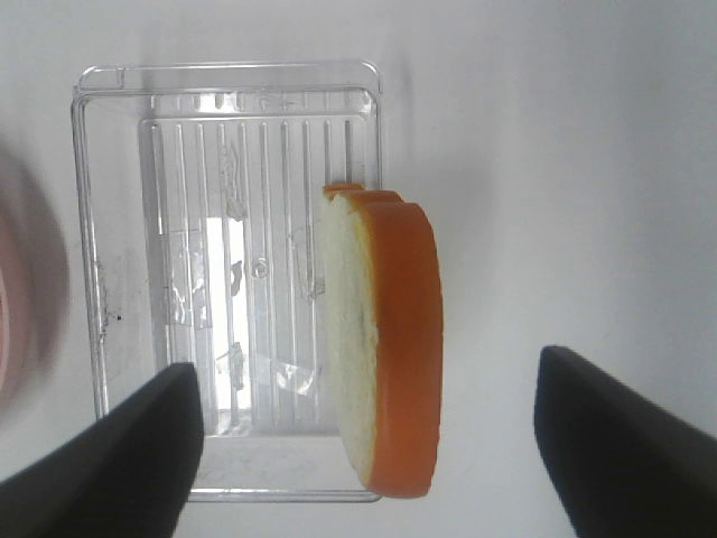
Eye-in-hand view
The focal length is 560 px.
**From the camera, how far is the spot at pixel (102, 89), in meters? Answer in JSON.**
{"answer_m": 0.268}

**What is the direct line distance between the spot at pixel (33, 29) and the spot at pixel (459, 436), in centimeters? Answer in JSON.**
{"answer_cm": 30.1}

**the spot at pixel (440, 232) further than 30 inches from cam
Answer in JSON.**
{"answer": false}

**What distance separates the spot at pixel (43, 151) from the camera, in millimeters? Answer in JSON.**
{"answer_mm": 291}

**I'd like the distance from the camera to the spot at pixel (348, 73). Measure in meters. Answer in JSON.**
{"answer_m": 0.281}

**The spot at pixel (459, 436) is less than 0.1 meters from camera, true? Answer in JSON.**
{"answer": false}

